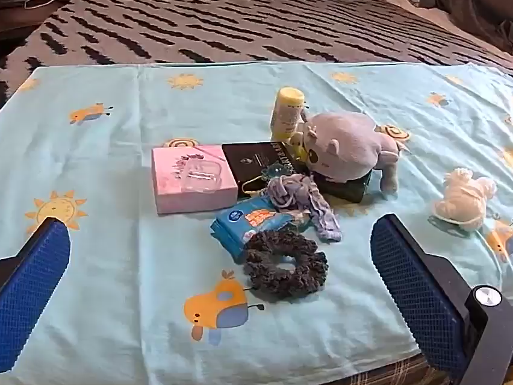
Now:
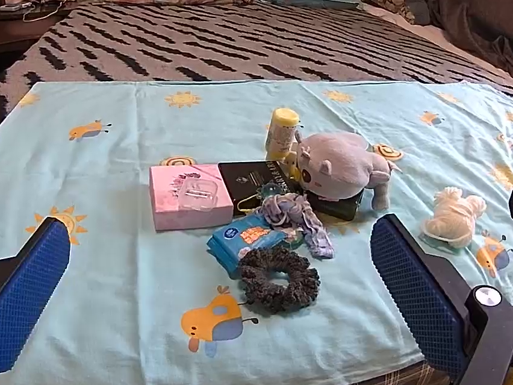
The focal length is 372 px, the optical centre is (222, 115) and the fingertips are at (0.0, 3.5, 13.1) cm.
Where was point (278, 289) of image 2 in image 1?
[284, 274]
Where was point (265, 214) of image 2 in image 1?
[270, 195]
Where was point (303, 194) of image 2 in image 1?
[310, 175]
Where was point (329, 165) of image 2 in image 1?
[336, 145]
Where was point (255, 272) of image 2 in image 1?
[261, 256]
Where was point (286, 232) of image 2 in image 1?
[292, 215]
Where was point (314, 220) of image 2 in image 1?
[321, 202]
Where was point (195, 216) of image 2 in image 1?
[198, 198]
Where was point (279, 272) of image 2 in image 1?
[285, 256]
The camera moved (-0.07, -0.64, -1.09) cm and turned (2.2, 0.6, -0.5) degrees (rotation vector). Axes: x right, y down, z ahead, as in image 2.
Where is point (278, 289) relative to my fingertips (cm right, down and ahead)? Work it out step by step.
In image 1: (284, 274)
Lens distortion: too large to triangulate
Estimated depth ~ 25.3 cm
Right of the camera ~ 4.1 cm
Down from the camera ~ 13.0 cm
Offset = (right, down, depth) - fingertips = (4.1, 13.0, 25.3) - (0.0, 3.5, 13.1) = (4.1, 9.5, 12.2) cm
Between the fingers? no
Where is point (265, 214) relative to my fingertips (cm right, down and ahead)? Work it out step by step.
In image 1: (270, 195)
Lens distortion: small
With the camera's turn undone = (270, 195) rotated by (-2.2, -0.6, 0.5) degrees = (266, 210)
Shift in y = 210 - 214 = -4 px, too small to triangulate
Estimated depth ~ 32.9 cm
Right of the camera ~ 3.9 cm
Down from the camera ~ 9.0 cm
Offset = (right, down, depth) - fingertips = (3.9, 9.0, 32.9) - (0.0, 3.5, 13.1) = (3.9, 5.5, 19.8) cm
Between the fingers? no
